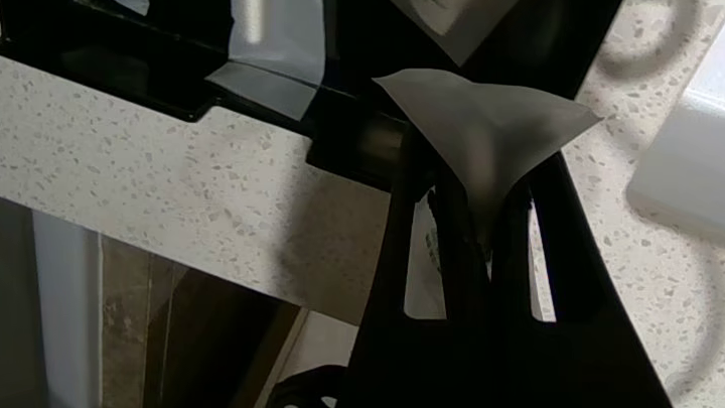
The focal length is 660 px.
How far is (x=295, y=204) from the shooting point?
324 mm

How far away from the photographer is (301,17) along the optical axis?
244mm

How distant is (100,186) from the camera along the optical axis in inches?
13.95

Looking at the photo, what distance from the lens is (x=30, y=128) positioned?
0.342 metres

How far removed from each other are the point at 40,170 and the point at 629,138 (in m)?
0.296

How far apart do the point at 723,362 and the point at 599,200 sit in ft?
0.373

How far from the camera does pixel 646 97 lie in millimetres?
248

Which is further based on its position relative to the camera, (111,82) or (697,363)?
(697,363)

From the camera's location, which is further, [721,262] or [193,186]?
[193,186]

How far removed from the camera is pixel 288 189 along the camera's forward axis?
1.050ft

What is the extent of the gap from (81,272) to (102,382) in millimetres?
220

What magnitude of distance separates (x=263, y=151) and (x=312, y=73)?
2.47 inches

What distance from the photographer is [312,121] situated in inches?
10.05

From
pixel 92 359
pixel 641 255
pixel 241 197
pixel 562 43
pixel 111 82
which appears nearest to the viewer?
pixel 562 43

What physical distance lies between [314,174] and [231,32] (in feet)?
0.261

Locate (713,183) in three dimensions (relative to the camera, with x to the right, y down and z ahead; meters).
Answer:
(0.171, -0.009, 0.305)

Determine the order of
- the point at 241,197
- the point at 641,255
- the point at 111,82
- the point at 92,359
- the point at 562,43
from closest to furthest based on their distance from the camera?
the point at 562,43, the point at 111,82, the point at 641,255, the point at 241,197, the point at 92,359

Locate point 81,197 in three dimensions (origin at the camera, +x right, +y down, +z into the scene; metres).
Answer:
(-0.149, -0.004, 0.364)

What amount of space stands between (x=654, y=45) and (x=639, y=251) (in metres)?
0.098

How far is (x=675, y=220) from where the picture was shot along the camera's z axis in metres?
0.280

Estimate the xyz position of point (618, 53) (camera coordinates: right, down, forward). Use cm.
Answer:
(9.9, -5.8, 24.1)

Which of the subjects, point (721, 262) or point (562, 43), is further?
point (721, 262)

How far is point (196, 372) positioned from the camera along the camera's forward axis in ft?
4.042
